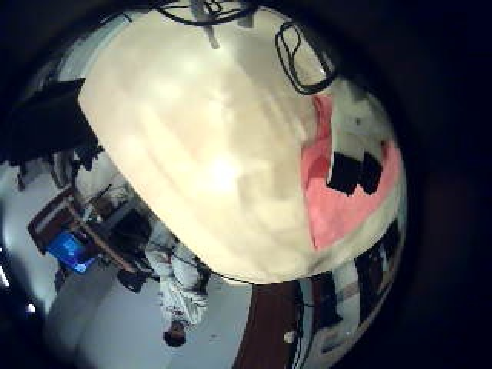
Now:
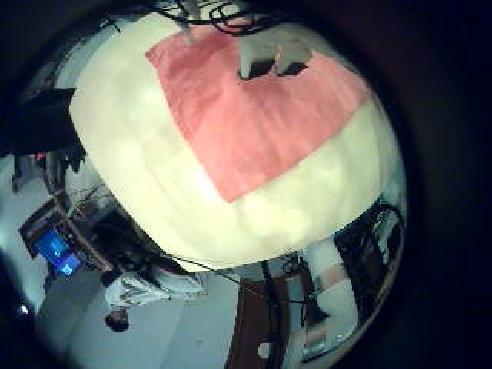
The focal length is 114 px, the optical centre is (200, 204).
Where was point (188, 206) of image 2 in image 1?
[264, 243]
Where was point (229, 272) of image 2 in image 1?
hidden
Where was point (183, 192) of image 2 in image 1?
[267, 233]
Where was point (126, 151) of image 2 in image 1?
[199, 179]
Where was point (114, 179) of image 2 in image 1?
[167, 205]
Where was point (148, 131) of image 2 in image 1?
[248, 163]
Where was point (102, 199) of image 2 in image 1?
[115, 193]
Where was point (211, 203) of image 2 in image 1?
[289, 243]
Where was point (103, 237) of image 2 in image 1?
[118, 233]
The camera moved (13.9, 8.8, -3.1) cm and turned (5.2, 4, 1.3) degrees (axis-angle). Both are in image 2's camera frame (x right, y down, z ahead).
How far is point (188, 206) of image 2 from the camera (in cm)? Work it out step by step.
Match in image 1: (264, 243)
Lens distortion: too large to triangulate
Depth ≈ 23.2 cm
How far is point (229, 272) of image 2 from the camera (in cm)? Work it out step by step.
Match in image 1: hidden, so can't triangulate
Depth ≈ 157.1 cm
